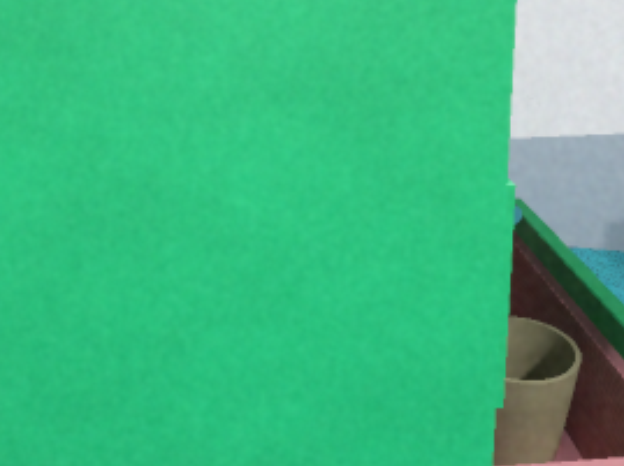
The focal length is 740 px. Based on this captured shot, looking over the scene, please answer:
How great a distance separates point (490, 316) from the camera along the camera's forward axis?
27.7 cm

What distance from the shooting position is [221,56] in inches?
9.08

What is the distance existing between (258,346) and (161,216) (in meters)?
0.06

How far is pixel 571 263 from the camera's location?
48.2 centimetres

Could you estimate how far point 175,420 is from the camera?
28.4cm

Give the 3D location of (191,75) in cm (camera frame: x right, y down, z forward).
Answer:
(-3.9, -5.0, 23.2)

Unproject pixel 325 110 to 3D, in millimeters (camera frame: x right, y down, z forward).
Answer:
(5, -40, 241)

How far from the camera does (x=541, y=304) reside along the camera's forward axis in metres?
0.51

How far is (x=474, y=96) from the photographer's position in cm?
24.3

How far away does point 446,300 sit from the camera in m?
0.27

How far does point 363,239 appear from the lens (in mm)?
261

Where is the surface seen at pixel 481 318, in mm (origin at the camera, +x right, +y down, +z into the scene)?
(61, 30, 277)

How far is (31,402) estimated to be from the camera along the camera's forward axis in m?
0.28
